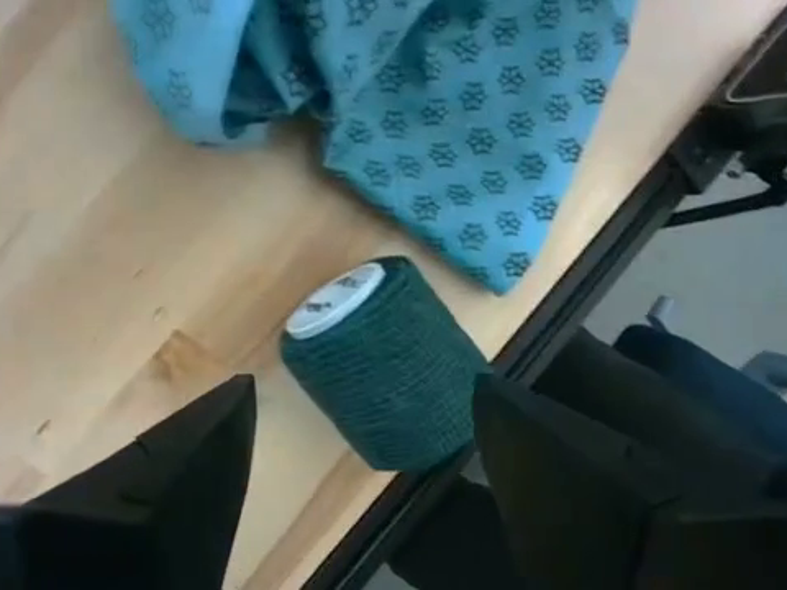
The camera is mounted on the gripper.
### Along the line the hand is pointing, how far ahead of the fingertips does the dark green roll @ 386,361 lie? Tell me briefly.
The approach depth from the fingertips to the dark green roll @ 386,361 is about 3.2 centimetres.

